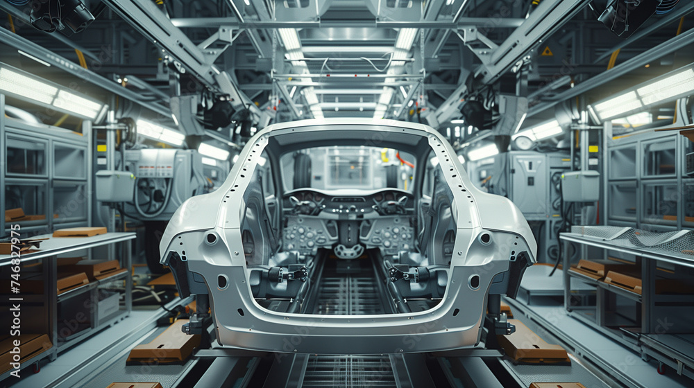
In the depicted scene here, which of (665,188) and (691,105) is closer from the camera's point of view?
(691,105)

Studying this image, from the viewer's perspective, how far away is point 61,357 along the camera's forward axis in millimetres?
3045

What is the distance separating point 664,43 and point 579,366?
366 centimetres

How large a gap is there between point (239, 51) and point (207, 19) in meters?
3.26

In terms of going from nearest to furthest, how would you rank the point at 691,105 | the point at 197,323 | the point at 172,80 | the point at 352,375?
the point at 197,323 < the point at 352,375 < the point at 691,105 < the point at 172,80

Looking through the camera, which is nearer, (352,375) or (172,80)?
(352,375)

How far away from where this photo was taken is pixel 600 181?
17.9 feet

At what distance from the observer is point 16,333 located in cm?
286

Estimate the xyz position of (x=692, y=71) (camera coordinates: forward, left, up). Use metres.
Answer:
(3.65, -3.84, 1.36)

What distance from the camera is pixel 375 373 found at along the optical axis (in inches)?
104

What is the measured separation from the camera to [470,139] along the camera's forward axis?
930 centimetres

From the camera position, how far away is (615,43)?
5.92 metres

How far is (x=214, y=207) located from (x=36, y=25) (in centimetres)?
214

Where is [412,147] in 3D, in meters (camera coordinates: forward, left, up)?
(3.60, -0.72, 0.51)

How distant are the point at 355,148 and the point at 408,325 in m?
7.96

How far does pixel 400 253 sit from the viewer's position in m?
3.63

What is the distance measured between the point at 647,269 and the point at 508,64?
2453 millimetres

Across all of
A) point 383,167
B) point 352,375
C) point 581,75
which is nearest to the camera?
point 352,375

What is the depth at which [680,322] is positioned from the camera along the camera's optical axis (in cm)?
297

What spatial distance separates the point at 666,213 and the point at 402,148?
13.6 feet

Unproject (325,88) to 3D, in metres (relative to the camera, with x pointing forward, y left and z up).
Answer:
(5.95, 0.40, 1.92)

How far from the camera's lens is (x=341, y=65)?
5457 millimetres

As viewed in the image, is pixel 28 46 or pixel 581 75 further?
pixel 581 75
